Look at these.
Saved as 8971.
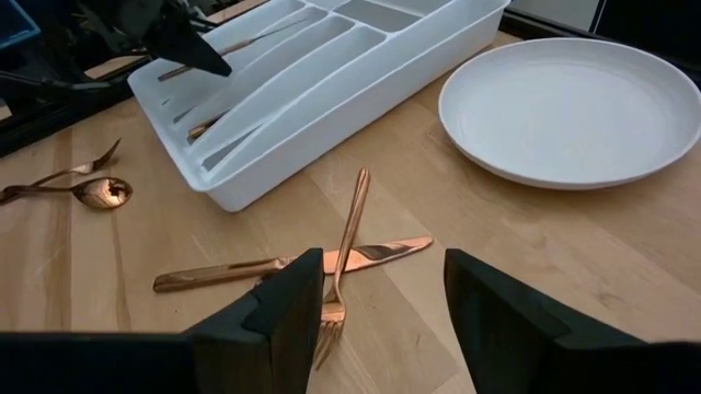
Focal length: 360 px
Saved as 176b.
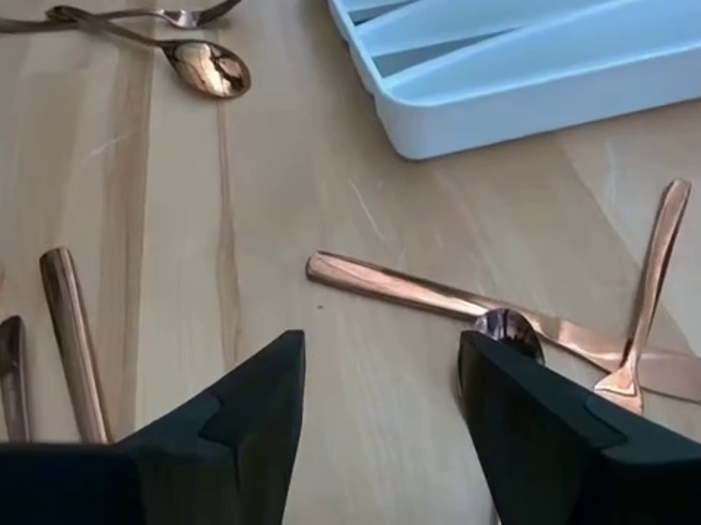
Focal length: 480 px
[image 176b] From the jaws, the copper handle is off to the left as seen in the photo.
